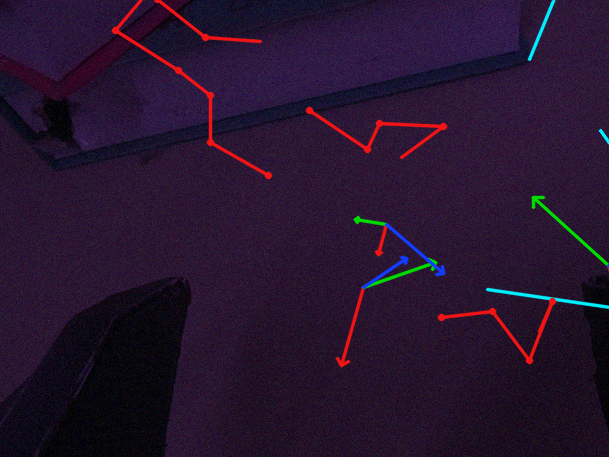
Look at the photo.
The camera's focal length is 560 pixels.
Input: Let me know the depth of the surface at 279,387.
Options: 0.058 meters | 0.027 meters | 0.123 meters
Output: 0.123 meters
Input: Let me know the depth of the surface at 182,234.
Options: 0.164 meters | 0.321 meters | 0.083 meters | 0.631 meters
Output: 0.164 meters
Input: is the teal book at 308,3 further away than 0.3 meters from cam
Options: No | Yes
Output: No
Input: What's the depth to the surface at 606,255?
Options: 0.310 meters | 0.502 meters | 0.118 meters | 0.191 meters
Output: 0.118 meters
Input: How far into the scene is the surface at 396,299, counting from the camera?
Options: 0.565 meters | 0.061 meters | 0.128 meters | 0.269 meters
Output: 0.128 meters
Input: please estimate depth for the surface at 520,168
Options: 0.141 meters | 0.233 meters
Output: 0.141 meters
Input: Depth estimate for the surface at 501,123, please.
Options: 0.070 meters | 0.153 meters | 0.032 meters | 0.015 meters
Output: 0.153 meters
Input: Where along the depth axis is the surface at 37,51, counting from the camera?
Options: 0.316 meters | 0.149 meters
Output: 0.149 meters
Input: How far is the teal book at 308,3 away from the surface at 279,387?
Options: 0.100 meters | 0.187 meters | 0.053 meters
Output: 0.100 meters
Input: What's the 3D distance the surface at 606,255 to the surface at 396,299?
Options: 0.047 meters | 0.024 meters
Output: 0.047 meters
